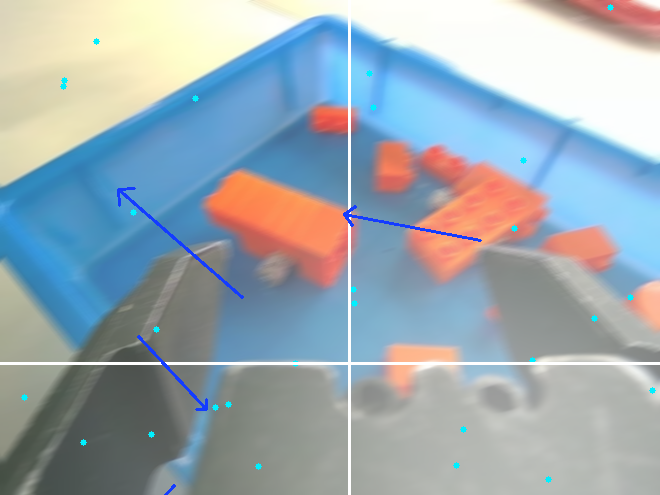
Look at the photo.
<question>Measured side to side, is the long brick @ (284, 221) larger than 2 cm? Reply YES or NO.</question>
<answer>YES</answer>
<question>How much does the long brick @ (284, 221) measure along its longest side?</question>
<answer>7.8 cm</answer>
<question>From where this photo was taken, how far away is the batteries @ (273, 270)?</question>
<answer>20.6 cm</answer>
